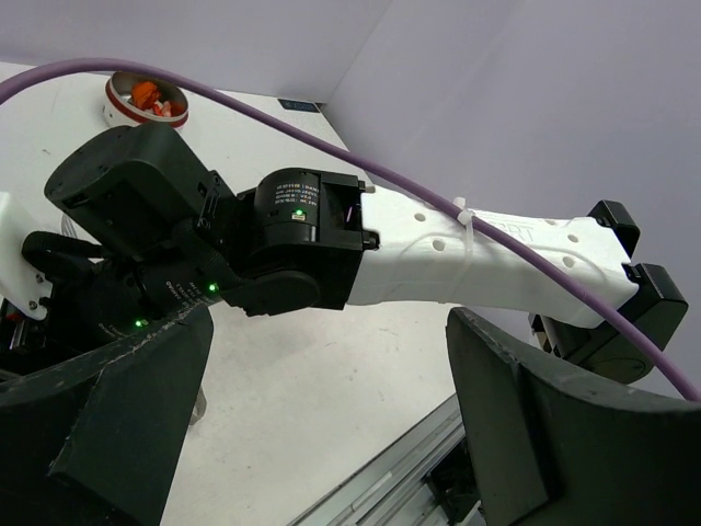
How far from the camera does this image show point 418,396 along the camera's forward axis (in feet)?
2.12

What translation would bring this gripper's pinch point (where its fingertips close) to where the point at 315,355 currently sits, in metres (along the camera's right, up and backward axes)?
(-0.030, -0.104, -0.437)

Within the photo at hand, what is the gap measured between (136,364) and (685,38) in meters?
0.81

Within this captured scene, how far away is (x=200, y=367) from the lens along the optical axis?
144mm

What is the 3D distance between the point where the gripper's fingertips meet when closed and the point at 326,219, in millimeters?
106

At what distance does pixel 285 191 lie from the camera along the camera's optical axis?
0.838 ft

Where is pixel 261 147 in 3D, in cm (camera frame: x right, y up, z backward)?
(-15.0, 22.1, -79.4)

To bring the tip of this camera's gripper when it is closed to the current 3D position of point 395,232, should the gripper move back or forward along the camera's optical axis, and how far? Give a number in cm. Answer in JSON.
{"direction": "forward", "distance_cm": 10.2}

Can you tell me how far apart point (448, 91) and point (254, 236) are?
0.73 m

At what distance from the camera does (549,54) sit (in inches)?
28.26

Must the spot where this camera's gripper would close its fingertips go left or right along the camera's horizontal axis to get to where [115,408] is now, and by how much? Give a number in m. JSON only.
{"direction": "left", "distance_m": 0.043}

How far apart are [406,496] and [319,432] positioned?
14.1 centimetres

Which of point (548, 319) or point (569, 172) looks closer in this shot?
point (548, 319)

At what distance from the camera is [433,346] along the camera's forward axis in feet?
2.39

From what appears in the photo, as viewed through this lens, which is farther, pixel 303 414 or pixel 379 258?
pixel 303 414

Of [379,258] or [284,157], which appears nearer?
[379,258]

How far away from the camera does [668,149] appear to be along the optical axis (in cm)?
63.5

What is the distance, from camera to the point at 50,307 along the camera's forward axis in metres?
0.27

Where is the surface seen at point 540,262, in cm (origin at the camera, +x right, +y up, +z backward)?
(11.7, 0.3, -25.3)

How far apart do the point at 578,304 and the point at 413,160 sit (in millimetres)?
687

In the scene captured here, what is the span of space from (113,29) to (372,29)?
0.52m

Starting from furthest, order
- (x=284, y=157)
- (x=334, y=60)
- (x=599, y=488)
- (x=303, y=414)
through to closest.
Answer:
(x=334, y=60), (x=284, y=157), (x=303, y=414), (x=599, y=488)

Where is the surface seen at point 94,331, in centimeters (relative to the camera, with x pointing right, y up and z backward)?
(-15.9, -4.1, -27.5)

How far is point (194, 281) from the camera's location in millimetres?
257

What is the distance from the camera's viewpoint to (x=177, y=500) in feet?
1.32

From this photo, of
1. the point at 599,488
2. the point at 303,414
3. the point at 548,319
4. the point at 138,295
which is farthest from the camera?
the point at 303,414

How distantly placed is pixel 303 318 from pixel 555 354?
1.168ft
